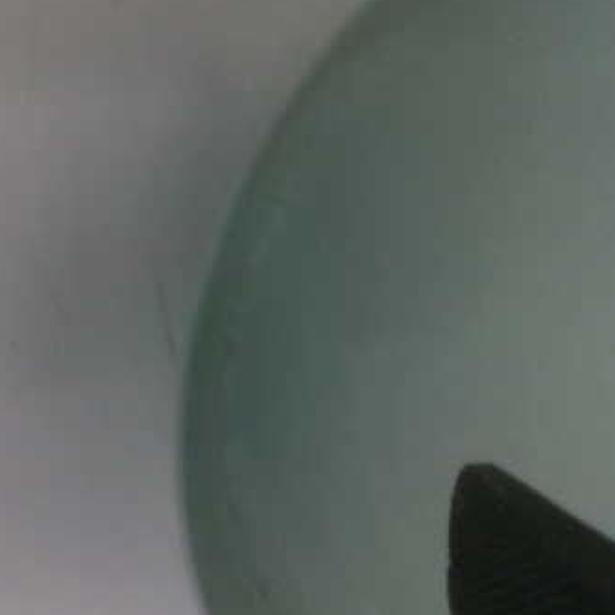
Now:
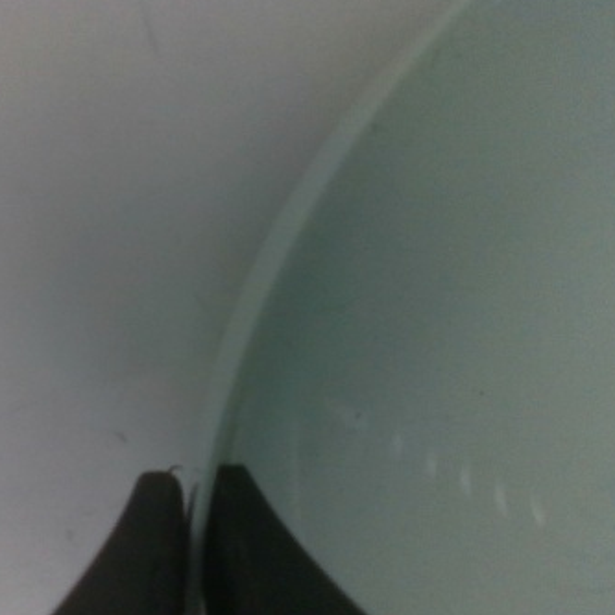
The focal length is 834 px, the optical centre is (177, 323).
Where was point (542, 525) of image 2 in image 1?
out of view
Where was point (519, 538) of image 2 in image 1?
out of view
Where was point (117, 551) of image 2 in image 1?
on the gripper
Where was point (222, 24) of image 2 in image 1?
out of view
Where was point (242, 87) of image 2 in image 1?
out of view
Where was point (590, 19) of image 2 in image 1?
out of view
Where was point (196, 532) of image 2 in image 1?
on the gripper
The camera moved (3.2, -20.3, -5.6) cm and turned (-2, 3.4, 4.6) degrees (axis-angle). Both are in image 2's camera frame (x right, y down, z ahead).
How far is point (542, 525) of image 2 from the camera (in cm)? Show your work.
Match in image 1: out of view, so can't triangulate
Estimated depth ≈ 14.0 cm
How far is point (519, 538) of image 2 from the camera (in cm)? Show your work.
Match in image 1: out of view, so can't triangulate
Estimated depth ≈ 13.9 cm
